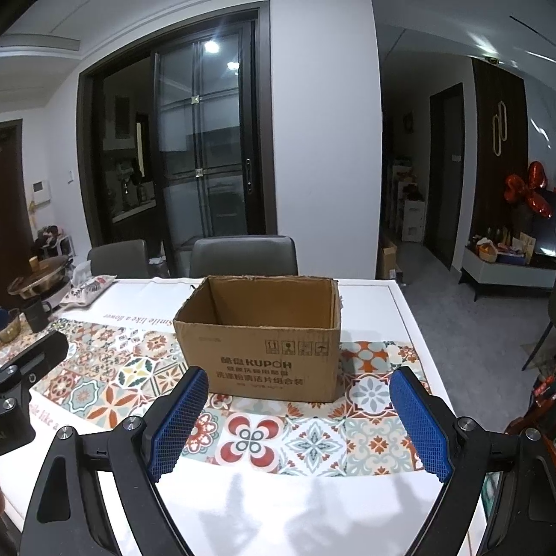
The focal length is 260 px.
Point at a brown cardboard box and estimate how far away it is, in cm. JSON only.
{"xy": [263, 336], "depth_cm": 32.8}
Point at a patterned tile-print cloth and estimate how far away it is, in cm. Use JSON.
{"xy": [113, 371], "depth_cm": 43.9}
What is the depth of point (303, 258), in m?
1.581
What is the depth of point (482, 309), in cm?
188.2
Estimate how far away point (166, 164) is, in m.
1.436
